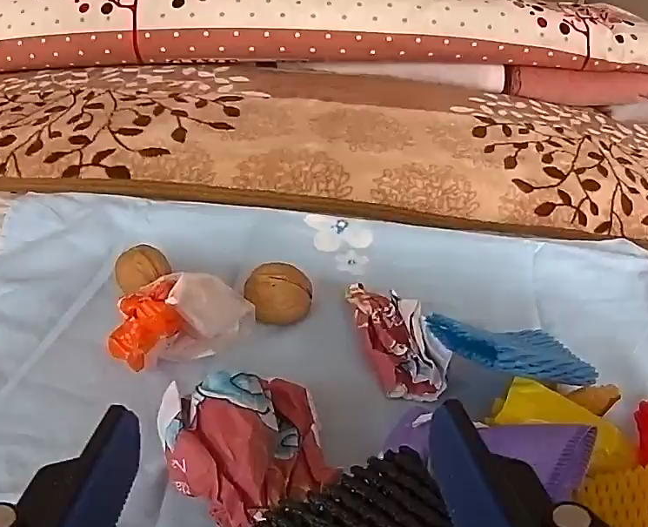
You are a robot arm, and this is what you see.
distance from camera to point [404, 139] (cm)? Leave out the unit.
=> 53
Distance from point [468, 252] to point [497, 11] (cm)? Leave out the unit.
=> 42
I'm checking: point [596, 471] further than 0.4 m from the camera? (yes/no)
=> No
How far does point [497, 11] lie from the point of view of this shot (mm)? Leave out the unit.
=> 622
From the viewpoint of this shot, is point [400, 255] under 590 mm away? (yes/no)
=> Yes
